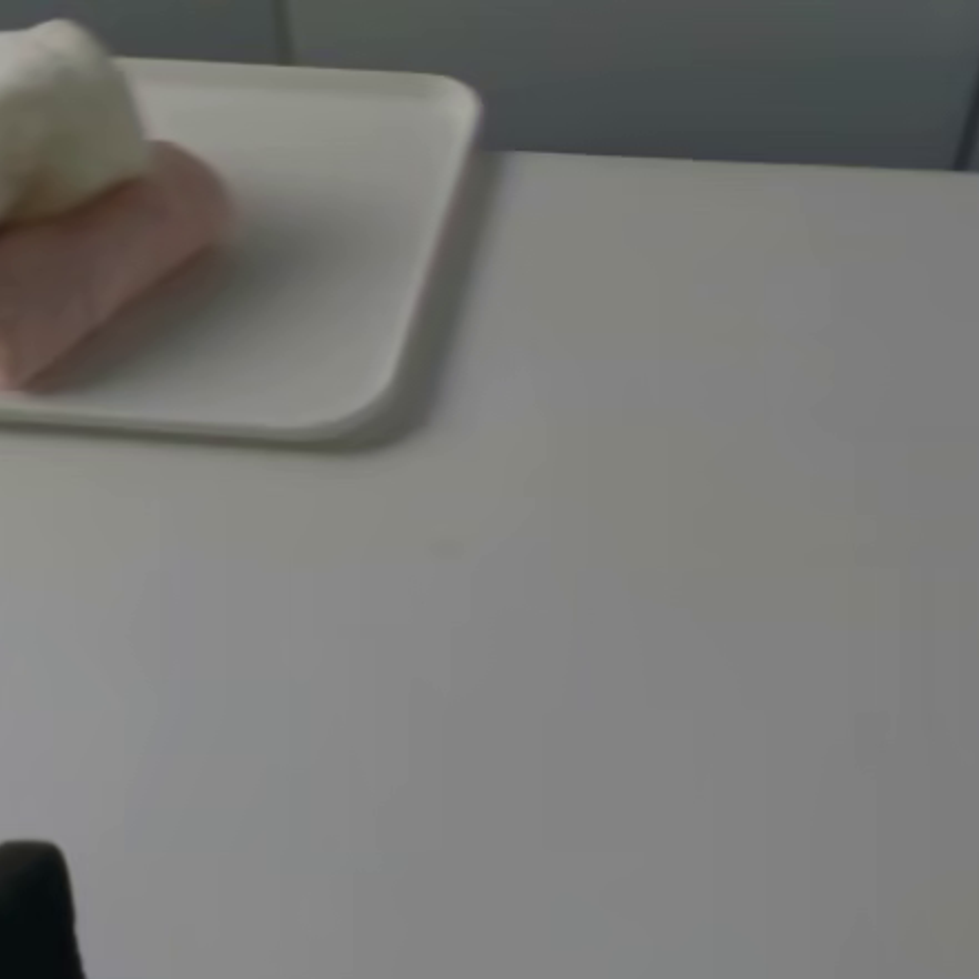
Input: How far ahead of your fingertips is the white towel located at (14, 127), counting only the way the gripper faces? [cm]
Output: Looks like 40.5 centimetres.
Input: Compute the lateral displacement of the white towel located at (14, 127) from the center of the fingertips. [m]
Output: 0.193 metres to the left to line up with the white towel located at (14, 127).
